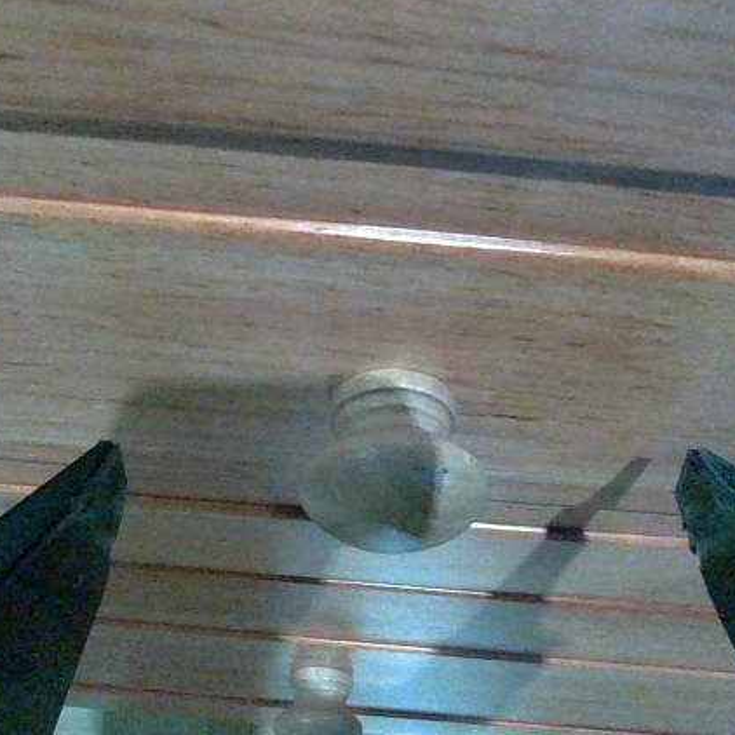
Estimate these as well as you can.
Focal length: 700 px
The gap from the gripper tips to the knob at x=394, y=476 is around 0.014m.
